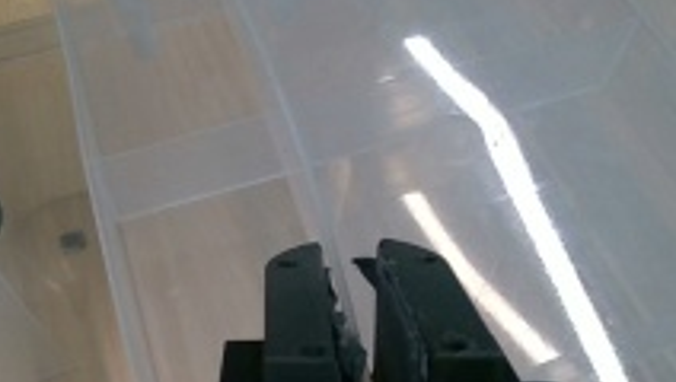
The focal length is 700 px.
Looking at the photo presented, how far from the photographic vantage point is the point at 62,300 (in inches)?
12.24

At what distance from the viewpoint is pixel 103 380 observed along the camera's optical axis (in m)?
0.292

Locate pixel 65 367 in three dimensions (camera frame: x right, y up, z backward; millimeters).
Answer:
(-121, -78, -293)

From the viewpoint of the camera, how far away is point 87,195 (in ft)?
1.117

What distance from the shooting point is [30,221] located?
0.332m

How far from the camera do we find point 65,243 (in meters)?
0.327

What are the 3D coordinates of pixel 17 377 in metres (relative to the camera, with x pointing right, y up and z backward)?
(-0.136, -0.079, -0.280)

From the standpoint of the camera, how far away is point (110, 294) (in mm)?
314

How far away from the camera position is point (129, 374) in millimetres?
293

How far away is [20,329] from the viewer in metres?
0.293

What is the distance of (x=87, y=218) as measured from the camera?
0.335 metres
